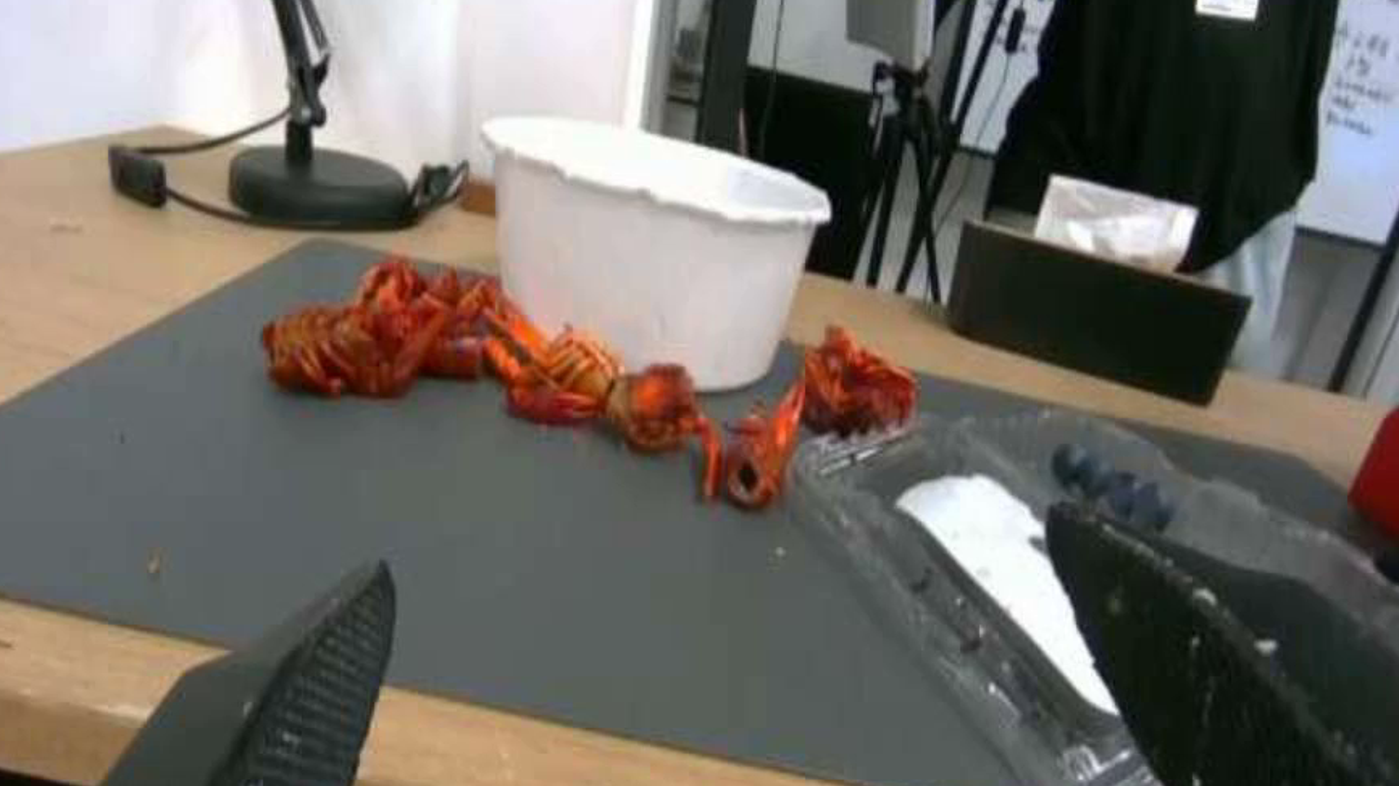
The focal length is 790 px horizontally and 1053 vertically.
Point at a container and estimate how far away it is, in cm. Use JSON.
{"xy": [664, 246], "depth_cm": 43.3}
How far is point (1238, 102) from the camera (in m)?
1.030
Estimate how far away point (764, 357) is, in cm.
50.8
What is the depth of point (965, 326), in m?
0.728
